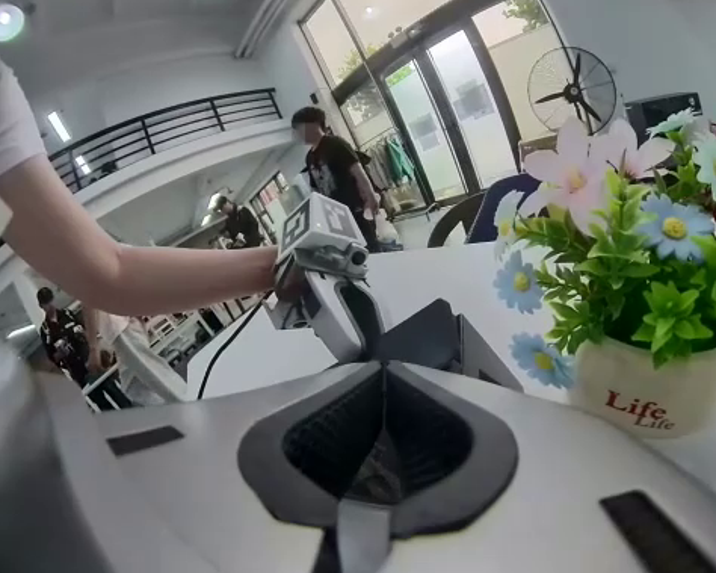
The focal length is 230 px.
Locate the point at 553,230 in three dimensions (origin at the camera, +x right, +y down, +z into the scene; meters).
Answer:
(0.097, -0.025, 0.087)

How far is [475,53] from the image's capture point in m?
1.750

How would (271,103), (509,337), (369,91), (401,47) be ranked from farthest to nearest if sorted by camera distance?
(271,103), (369,91), (401,47), (509,337)

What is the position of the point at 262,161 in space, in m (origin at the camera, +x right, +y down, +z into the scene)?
(-2.361, -2.893, 4.807)

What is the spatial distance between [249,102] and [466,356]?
17.986 ft

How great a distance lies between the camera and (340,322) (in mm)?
198

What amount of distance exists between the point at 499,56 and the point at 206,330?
5.813m

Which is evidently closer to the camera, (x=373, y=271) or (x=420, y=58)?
(x=373, y=271)

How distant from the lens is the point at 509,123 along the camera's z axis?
2063mm

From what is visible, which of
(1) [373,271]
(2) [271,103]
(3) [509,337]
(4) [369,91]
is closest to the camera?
(3) [509,337]

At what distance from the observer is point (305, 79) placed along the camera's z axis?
123.67 inches

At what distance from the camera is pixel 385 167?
3.083m

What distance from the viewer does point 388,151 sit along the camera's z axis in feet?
9.599

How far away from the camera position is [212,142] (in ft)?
10.190

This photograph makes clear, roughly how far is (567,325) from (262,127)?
16.284 feet

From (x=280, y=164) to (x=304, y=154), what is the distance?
1.005 m

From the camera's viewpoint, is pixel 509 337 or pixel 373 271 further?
pixel 373 271

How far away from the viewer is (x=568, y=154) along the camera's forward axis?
8.4 cm

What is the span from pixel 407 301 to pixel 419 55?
3.763 meters

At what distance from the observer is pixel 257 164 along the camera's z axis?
4817 millimetres

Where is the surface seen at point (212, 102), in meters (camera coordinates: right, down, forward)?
(-2.841, -3.252, 3.105)

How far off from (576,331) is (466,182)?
360.2 centimetres

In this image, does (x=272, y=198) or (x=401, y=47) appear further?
(x=272, y=198)
